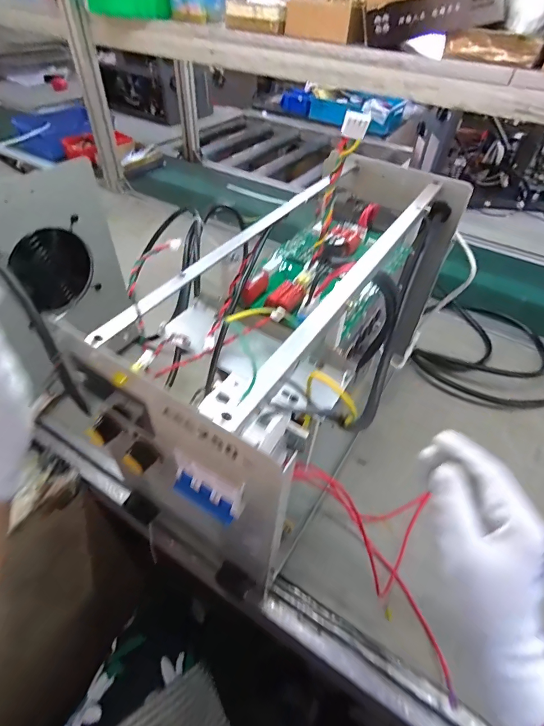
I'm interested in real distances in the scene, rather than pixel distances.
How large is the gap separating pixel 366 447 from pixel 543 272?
0.687 metres

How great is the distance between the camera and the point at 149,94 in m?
1.783

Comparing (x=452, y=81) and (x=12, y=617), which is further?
(x=452, y=81)

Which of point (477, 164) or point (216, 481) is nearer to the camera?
point (216, 481)

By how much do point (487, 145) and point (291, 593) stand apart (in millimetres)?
1326

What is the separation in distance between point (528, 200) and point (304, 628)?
1.382 meters

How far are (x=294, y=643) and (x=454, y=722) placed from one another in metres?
0.166

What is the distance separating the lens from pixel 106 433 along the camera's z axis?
314mm

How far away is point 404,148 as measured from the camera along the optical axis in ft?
5.376

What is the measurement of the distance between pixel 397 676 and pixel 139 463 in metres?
0.338

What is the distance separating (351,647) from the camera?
405mm

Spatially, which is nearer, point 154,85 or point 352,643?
point 352,643

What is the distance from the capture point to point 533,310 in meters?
0.900

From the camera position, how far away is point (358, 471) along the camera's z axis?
546mm

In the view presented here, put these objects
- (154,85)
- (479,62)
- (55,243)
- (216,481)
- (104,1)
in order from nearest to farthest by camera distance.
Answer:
(216,481) < (55,243) < (479,62) < (104,1) < (154,85)

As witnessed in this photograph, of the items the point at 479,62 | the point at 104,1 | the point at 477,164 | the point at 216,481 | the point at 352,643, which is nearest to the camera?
the point at 216,481

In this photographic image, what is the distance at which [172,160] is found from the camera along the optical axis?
134.2 cm

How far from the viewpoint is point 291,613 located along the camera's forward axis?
42.2 centimetres

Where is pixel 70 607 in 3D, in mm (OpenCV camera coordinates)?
(-325, 396, 618)

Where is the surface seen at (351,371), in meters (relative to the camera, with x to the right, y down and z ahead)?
(0.069, 0.008, 0.330)

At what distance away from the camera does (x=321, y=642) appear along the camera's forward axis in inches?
16.11

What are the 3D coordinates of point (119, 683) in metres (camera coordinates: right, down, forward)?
(-0.210, 0.441, 0.527)

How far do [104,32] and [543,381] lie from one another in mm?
1244
